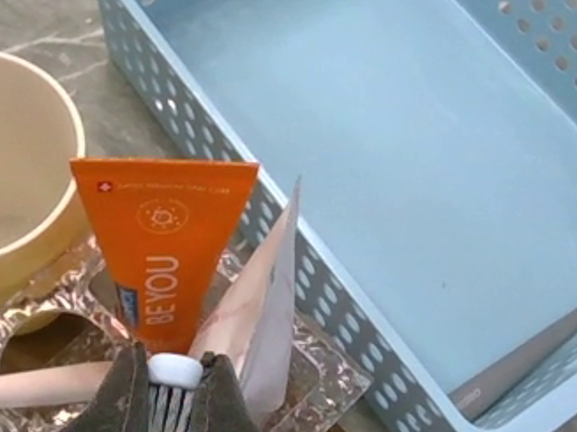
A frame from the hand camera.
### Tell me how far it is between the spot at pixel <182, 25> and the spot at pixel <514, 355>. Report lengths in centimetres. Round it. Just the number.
25

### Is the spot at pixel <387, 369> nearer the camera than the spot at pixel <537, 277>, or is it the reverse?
spot at pixel <387, 369>

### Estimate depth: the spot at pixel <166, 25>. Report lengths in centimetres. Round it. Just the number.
43

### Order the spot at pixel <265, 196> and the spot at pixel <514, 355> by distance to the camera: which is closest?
spot at pixel <265, 196>

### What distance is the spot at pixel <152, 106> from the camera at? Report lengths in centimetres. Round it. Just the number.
39

